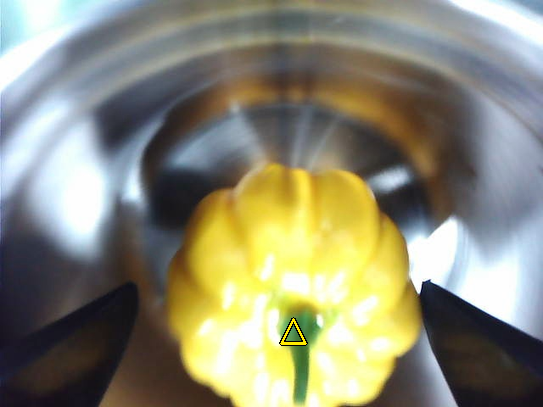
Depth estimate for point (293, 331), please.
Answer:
9.7 centimeters.
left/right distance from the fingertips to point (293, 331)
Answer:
Right 0.3 centimeters.
